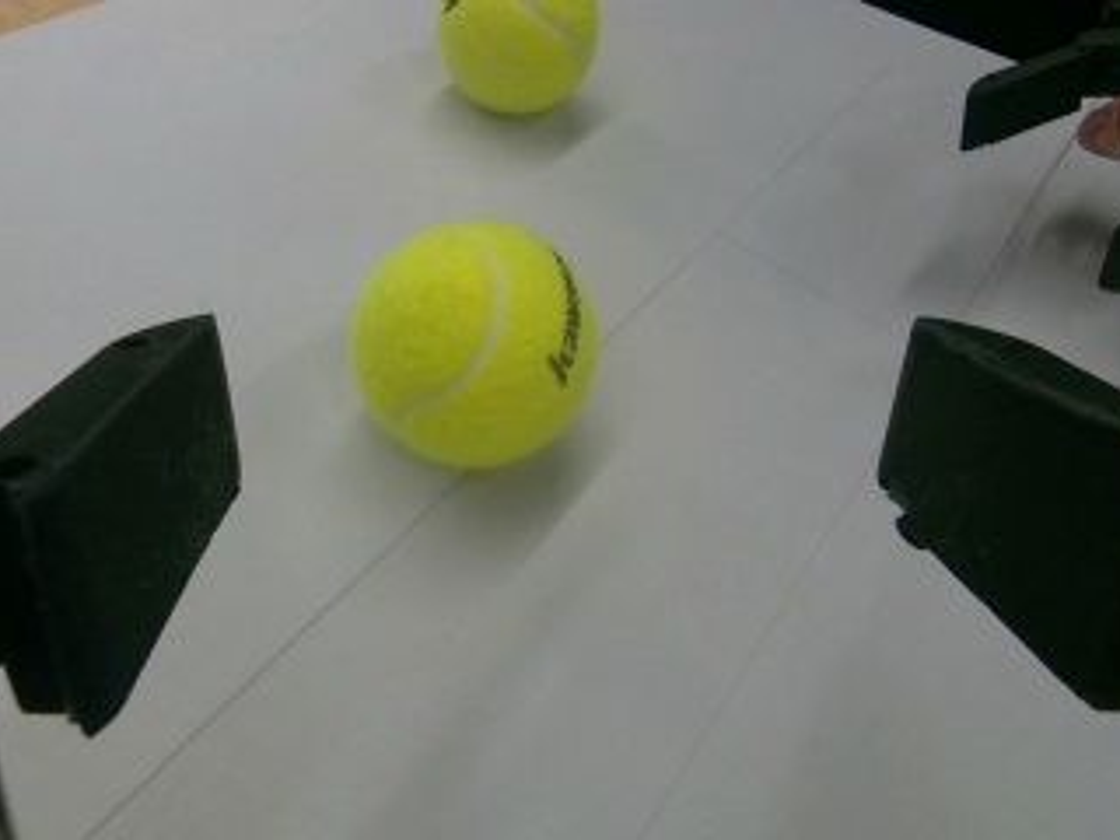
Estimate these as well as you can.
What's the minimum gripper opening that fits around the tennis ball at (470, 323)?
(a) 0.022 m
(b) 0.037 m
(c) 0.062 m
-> (c)
